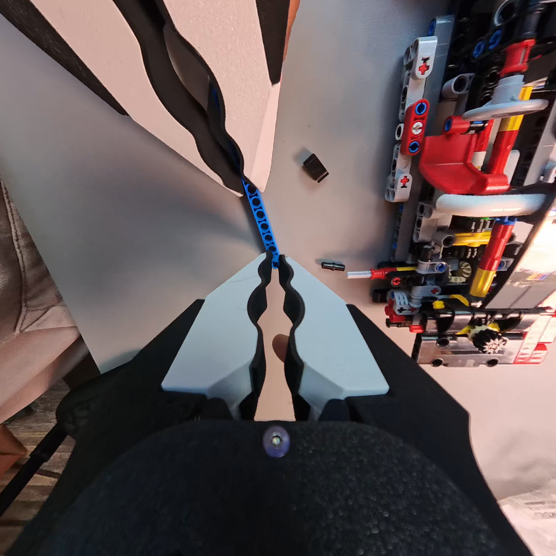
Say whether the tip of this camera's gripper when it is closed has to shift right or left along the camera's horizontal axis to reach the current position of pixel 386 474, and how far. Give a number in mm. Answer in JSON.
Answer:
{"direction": "right", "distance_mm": 21}

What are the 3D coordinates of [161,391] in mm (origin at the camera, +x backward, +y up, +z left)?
(-63, -30, 31)

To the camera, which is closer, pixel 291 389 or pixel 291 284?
pixel 291 389

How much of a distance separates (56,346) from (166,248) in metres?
0.161

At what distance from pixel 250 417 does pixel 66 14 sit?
278 mm

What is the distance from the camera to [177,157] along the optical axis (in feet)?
0.463

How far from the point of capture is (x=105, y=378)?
0.696 ft

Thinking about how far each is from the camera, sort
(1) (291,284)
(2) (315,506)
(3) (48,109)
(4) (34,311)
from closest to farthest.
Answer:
(2) (315,506) < (1) (291,284) < (3) (48,109) < (4) (34,311)

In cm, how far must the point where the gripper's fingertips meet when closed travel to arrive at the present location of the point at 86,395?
22.2

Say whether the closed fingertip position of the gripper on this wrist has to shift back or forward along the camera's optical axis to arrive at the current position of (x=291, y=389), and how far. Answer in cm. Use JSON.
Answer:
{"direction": "back", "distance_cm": 6.9}

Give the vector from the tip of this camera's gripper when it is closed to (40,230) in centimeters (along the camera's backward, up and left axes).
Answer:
(-0.9, 1.8, 16.5)

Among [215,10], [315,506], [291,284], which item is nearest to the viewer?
[315,506]

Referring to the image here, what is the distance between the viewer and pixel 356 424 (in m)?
0.052

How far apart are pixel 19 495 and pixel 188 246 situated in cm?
311.8

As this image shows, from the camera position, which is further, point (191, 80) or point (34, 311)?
point (34, 311)

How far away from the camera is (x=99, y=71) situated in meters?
0.080

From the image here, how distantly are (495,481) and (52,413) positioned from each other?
2019 millimetres

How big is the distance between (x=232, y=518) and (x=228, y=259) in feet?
0.469

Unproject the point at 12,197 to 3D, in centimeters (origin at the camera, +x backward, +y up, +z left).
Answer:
(-15.3, 5.3, 17.4)

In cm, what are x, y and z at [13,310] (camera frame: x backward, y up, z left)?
(-17.0, -2.3, 19.2)

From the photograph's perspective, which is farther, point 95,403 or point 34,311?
point 95,403

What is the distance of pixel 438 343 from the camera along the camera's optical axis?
0.140 meters

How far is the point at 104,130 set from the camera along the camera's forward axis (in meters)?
0.135

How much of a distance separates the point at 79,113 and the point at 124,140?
0.026 m

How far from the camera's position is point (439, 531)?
39 mm

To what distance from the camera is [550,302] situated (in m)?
0.120

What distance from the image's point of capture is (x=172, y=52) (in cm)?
11.6
